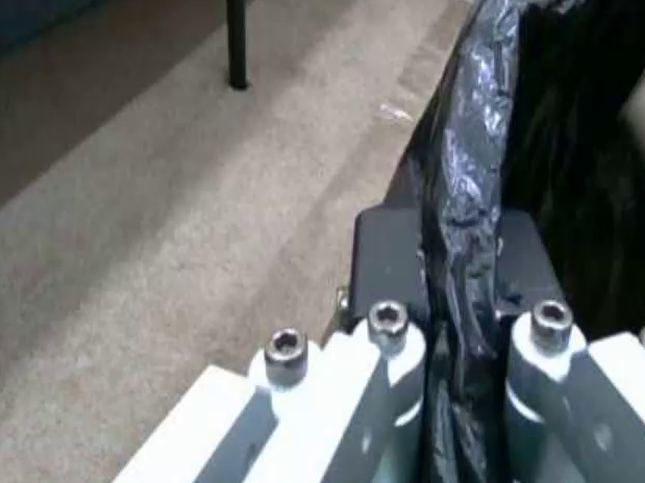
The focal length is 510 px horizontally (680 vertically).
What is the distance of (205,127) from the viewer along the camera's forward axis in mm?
695

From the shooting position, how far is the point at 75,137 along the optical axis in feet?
2.163

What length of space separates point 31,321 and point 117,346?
0.080 m

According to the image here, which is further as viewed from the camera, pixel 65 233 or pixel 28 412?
pixel 65 233

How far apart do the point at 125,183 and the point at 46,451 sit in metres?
0.255

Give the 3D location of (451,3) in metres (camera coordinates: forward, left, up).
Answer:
(1.003, -0.267, 0.368)

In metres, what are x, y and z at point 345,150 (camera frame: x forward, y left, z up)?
(0.690, -0.033, 0.093)

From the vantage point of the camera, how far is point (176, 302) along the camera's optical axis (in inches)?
20.85

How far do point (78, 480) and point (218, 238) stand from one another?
22.4 centimetres

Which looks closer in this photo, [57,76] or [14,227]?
[14,227]

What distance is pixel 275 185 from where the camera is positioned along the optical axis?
2.103ft

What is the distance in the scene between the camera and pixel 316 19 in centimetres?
90.4

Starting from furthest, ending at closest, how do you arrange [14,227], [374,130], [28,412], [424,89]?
[424,89]
[374,130]
[14,227]
[28,412]

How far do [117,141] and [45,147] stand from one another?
77 mm

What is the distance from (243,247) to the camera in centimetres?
57.7

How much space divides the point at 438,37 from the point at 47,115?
621mm

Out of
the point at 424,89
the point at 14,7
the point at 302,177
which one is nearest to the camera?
the point at 14,7

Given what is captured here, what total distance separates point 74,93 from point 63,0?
34.2cm

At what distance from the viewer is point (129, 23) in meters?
0.832

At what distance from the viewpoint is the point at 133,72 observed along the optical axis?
2.470 ft

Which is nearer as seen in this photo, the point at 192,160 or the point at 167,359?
the point at 167,359

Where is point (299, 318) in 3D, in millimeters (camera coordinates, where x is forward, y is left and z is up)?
(530, 21, -58)

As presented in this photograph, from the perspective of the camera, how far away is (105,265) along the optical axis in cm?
54.8
